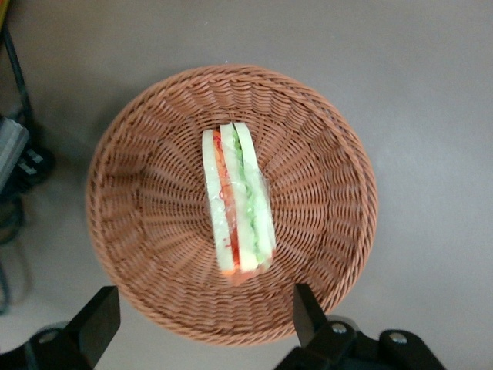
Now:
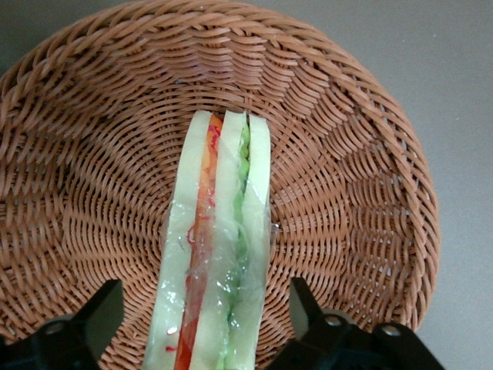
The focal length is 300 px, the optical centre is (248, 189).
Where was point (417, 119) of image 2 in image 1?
[341, 89]
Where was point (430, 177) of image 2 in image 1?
[347, 124]
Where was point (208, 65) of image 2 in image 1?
[201, 102]
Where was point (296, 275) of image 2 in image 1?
[297, 213]
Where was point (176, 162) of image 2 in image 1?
[200, 166]
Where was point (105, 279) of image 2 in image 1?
[179, 254]
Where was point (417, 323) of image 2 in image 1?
[374, 213]
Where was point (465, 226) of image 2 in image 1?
[399, 147]
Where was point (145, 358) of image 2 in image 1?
[218, 262]
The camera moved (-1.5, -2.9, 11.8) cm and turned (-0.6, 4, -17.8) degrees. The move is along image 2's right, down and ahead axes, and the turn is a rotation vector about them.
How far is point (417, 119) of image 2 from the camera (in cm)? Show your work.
Match in image 1: (341, 89)
Lens distortion: small
Without the rotation = (341, 89) rotated by (0.6, -4, 17.8) degrees = (345, 117)
Shift in x = 345 - 417 = -72 px
Pixels from centre = 345 - 248 = 97 px
Depth = (focal length * move right - pixels from centre * move ahead) / shift = (300 * (-1.5) - 97 * 11.8) / (-72) = (-450 - 1144.6) / (-72) = -1594.6 / (-72) = 22.1 cm
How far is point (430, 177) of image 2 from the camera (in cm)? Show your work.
Match in image 1: (347, 124)
Lens distortion: small
Without the rotation = (347, 124) rotated by (0.6, -4, 17.8) degrees = (340, 152)
Shift in x = 340 - 430 = -90 px
Pixels from centre = 340 - 248 = 92 px
Depth = (focal length * move right - pixels from centre * move ahead) / shift = (300 * (-1.5) - 92 * 11.8) / (-90) = (-450 - 1085.6) / (-90) = -1535.6 / (-90) = 17.1 cm
